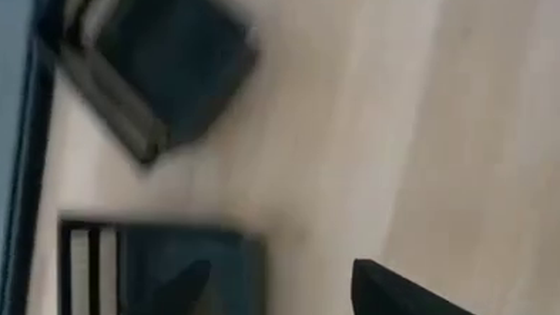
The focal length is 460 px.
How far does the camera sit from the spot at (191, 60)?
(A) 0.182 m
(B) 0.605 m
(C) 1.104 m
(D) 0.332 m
(D) 0.332 m
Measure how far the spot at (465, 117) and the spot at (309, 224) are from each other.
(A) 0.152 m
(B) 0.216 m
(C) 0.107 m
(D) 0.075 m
(C) 0.107 m
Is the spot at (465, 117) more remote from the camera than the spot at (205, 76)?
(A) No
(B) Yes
(A) No
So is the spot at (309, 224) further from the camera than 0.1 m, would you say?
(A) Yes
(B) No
(A) Yes
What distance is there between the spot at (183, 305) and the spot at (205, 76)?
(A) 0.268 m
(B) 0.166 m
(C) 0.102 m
(A) 0.268 m
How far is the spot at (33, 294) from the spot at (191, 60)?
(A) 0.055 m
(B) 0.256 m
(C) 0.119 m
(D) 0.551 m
(B) 0.256 m
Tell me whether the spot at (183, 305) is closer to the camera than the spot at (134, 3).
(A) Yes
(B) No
(A) Yes
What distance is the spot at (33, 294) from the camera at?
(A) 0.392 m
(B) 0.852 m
(A) 0.392 m
